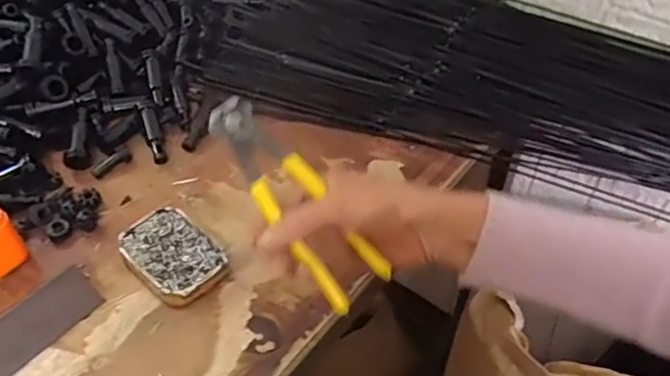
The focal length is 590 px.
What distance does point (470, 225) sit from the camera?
378 millimetres

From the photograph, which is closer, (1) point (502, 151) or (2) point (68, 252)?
(2) point (68, 252)

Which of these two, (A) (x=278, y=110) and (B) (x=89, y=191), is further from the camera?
(A) (x=278, y=110)

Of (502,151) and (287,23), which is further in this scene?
(287,23)

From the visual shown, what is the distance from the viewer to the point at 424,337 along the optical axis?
1.108 metres

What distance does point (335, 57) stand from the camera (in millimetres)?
640

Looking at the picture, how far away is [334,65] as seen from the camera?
63.4cm

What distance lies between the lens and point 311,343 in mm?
448

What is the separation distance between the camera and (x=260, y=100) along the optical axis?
0.624m

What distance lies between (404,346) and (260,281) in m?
0.706

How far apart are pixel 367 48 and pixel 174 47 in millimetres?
214

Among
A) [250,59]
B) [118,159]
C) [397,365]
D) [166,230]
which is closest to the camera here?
[166,230]

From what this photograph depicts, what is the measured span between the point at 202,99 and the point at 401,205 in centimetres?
31.4

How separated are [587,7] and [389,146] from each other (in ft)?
0.828

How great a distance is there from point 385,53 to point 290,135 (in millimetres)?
144

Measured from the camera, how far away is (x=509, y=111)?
596 millimetres

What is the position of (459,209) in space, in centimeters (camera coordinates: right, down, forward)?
(8.1, 1.4, 37.7)

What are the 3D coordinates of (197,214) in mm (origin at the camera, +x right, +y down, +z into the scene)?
(-124, 24, 531)

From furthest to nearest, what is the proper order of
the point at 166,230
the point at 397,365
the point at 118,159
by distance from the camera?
the point at 397,365, the point at 118,159, the point at 166,230

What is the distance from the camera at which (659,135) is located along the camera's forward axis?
0.564 meters

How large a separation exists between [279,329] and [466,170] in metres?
0.237

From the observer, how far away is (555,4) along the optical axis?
0.621 meters

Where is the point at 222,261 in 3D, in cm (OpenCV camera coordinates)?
(-9.0, 5.9, 47.2)
